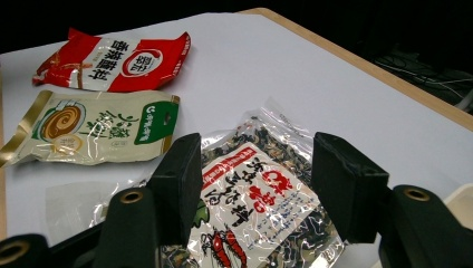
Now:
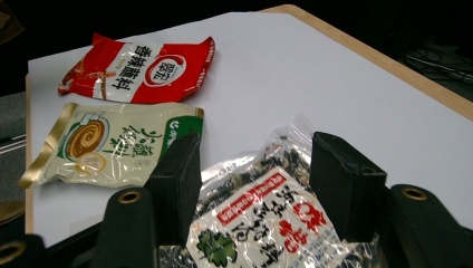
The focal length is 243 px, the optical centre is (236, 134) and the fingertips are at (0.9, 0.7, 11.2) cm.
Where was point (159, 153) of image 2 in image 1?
[136, 135]
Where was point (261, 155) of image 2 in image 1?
[233, 133]
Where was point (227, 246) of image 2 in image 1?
[200, 209]
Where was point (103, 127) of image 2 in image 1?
[79, 112]
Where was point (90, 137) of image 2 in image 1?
[66, 121]
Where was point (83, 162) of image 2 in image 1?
[58, 143]
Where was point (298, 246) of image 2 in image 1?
[266, 207]
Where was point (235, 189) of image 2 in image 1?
[209, 161]
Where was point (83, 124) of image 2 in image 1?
[58, 109]
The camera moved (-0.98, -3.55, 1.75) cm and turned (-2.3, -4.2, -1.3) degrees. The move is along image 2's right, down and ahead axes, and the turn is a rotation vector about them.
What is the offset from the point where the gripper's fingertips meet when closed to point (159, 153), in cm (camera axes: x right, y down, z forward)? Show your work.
Same point in image 1: (136, 135)
Lens distortion: small
With the camera's turn undone = (136, 135) rotated by (2.3, 4.2, 1.3) degrees = (156, 123)
Parallax in y = 123 - 153 = -30 px
Pixels from centre = 123 - 134 = -11 px
Depth = (focal length × move down - pixels from centre × move ahead) / parallax = (243 × (-3.55) - (-11) × 1.75) / (-30) = (-862.65 - (-19.25)) / (-30) = -843.4 / (-30) = 28.1 cm
Right of the camera = (x - centre x) × depth / focal length = (159 - 236) × 28.1 / 243 = -8.9 cm
Down from the camera = (y - centre y) × depth / focal length = (153 - 134) × 28.1 / 243 = 2.2 cm
From the fingertips = (right, down, depth) - fingertips = (-8.9, 2.2, 28.1) - (0.9, 0.7, 11.2) = (-9.8, 1.5, 16.9) cm
Between the fingers? no
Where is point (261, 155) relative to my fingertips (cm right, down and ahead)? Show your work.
Same point in image 1: (233, 133)
Lens distortion: small
With the camera's turn undone = (233, 133) rotated by (2.3, 4.2, 1.3) degrees = (251, 123)
Parallax in y = 123 - 155 = -32 px
Pixels from centre = 123 - 134 = -11 px
Depth = (focal length × move down - pixels from centre × move ahead) / parallax = (243 × (-3.55) - (-11) × 1.75) / (-32) = (-862.65 - (-19.25)) / (-32) = -843.4 / (-32) = 26.4 cm
Right of the camera = (x - centre x) × depth / focal length = (261 - 236) × 26.4 / 243 = 2.7 cm
Down from the camera = (y - centre y) × depth / focal length = (155 - 134) × 26.4 / 243 = 2.3 cm
From the fingertips = (right, down, depth) - fingertips = (2.7, 2.3, 26.4) - (0.9, 0.7, 11.2) = (1.8, 1.6, 15.2) cm
Between the fingers? no
